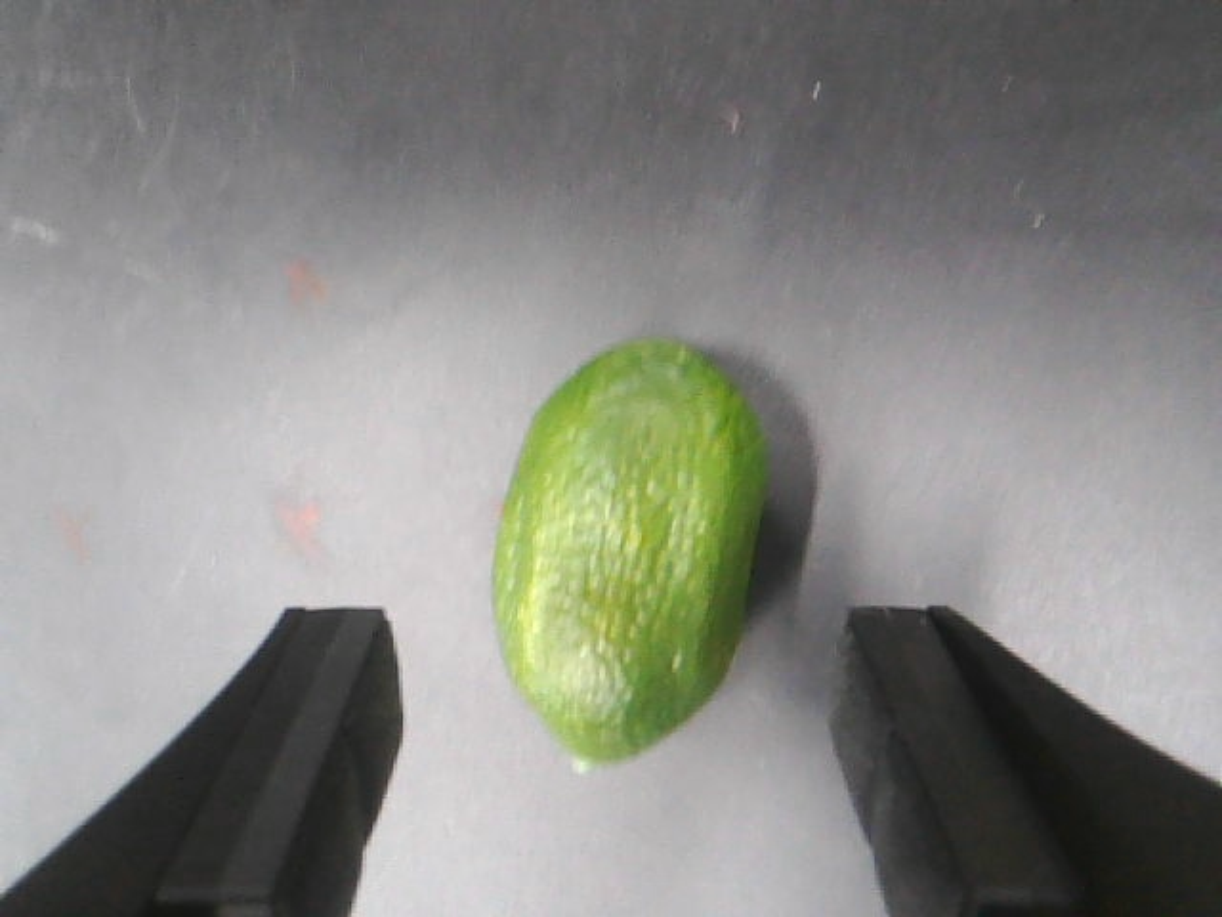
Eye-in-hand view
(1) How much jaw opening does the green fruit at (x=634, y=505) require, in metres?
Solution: About 0.049 m across.
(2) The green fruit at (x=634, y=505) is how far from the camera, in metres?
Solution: I'd say 0.168 m.
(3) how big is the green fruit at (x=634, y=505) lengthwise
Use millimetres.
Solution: Maybe 82 mm.
